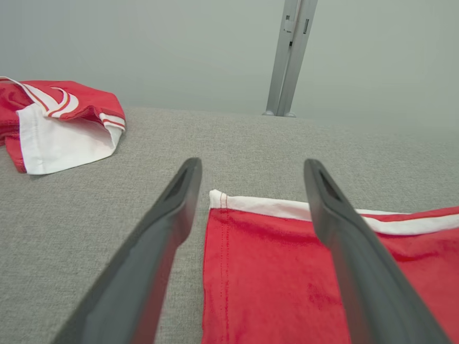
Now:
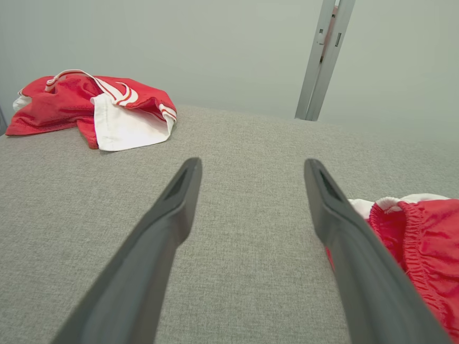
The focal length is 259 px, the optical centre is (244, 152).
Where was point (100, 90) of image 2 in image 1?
[30, 100]
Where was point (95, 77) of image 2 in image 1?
[24, 84]
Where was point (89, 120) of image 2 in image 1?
[18, 136]
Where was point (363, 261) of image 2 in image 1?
on the gripper
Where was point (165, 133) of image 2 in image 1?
[110, 146]
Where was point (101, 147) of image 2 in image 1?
[30, 171]
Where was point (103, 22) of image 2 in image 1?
[45, 16]
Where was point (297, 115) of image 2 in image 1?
[268, 108]
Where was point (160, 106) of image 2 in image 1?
[101, 116]
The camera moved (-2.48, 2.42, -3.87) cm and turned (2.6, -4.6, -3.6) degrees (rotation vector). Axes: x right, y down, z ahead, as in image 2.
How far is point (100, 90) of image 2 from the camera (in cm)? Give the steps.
In image 1: (30, 100)
Lens distortion: too large to triangulate
Depth ~ 37.4 cm
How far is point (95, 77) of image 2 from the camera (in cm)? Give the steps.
In image 1: (24, 84)
Lens distortion: too large to triangulate
Depth ~ 37.9 cm
